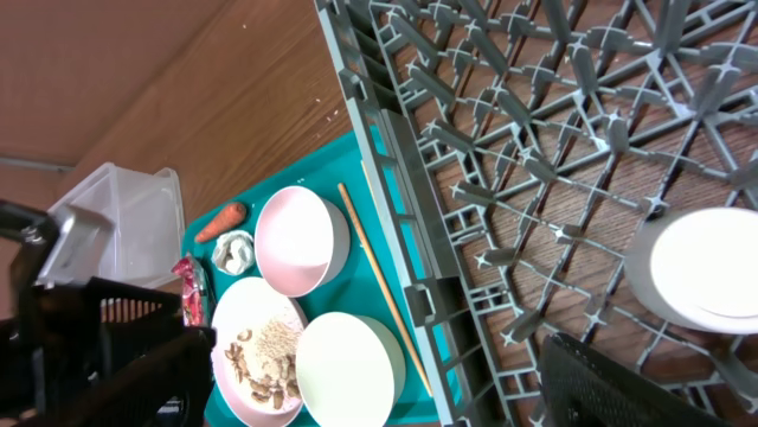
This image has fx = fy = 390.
### How far must I translate sideways so my jaws align with the dish rack at pixel x=559, y=110? Answer in a sentence.
Seen from the wrist camera, the dish rack at pixel x=559, y=110 is offset from the fingertips by 5.8 inches to the right.

### How much more must the gripper move forward for its fingers to be level with the chopstick at pixel x=344, y=190? Answer in a sentence.
Projected onto the approach axis, the distance from the fingertips to the chopstick at pixel x=344, y=190 comes to 13.3 inches.

### How much space is there between your fingertips and the teal tray at pixel x=351, y=294? Answer in a sentence.
The separation between the fingertips and the teal tray at pixel x=351, y=294 measures 13.3 inches.

### What does the arm have to do, in the gripper's frame, to bring its fingertips to the white bowl at pixel x=351, y=361? Answer in a sentence.
The end effector reaches the white bowl at pixel x=351, y=361 with its fingertips after moving 1.0 inches to the left, 8.6 inches down and 8.3 inches forward.

